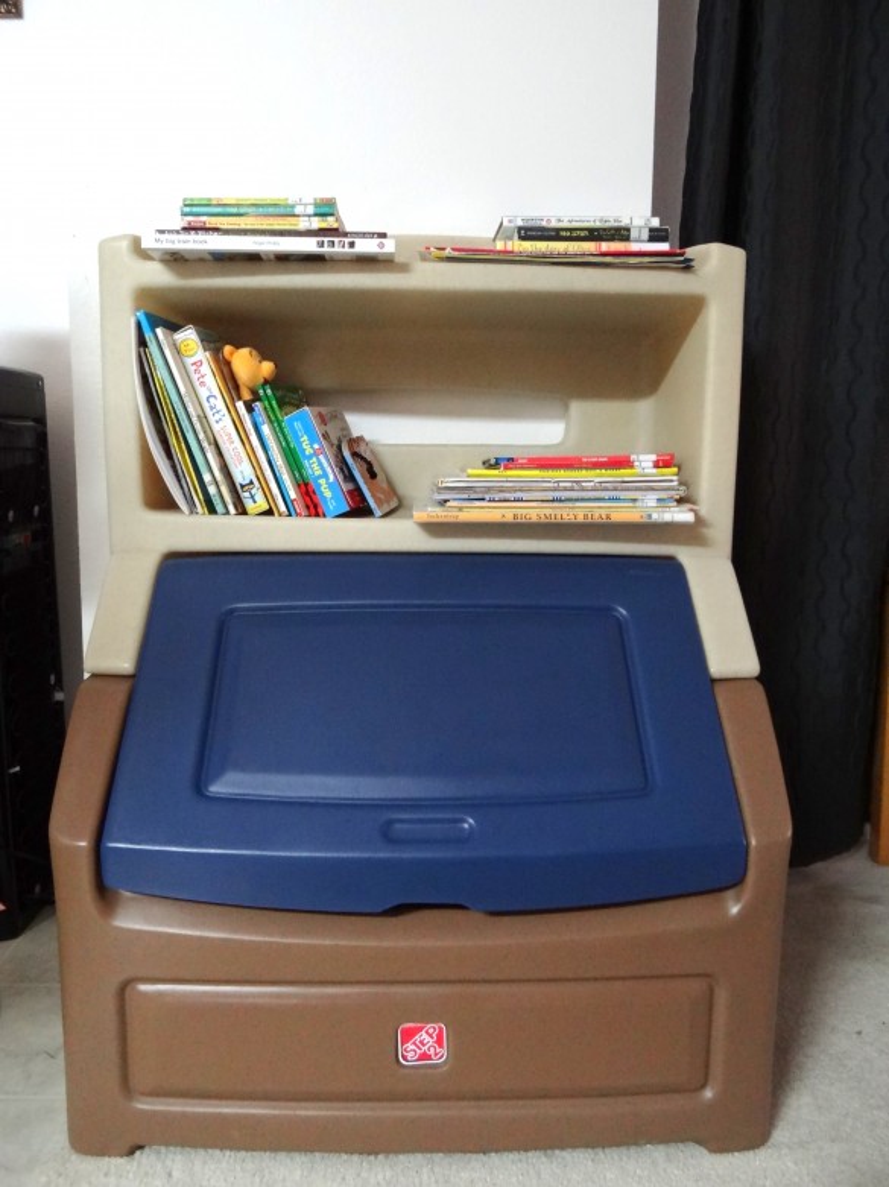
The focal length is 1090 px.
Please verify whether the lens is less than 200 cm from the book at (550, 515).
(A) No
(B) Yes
(B)

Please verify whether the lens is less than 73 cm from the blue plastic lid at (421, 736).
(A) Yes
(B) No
(B)

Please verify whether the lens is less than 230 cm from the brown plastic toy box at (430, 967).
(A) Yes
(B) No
(A)

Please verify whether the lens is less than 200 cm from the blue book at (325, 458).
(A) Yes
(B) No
(A)

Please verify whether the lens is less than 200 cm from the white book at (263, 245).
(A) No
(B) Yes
(B)

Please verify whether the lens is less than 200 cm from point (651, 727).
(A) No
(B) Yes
(B)

